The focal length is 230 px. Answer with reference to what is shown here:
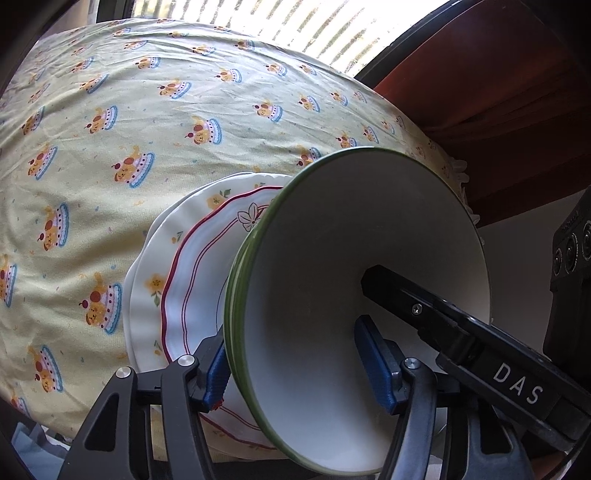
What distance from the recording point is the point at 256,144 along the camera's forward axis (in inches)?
8.02

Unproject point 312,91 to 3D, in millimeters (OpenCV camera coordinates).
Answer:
(23, -254, 277)

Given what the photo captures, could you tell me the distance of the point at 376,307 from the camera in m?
0.126

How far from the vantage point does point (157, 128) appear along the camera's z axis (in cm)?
15.6

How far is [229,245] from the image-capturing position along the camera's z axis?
0.423 ft

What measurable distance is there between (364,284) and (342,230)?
0.111ft

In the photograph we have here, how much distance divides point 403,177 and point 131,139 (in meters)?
0.215

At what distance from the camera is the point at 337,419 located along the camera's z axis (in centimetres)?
8.9

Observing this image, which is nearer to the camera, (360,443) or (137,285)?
(360,443)

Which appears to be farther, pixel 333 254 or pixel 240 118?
pixel 240 118

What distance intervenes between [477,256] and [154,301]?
173mm

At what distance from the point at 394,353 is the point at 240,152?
0.201 m

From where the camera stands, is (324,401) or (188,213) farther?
(188,213)

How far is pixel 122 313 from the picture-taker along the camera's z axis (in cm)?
12.0

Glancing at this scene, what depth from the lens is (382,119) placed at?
358 millimetres

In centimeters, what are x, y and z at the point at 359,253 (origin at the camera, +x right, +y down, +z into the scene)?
(3.4, -0.2, 12.0)

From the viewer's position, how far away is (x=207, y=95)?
188 mm

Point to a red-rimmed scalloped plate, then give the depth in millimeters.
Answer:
(192,295), 109 millimeters
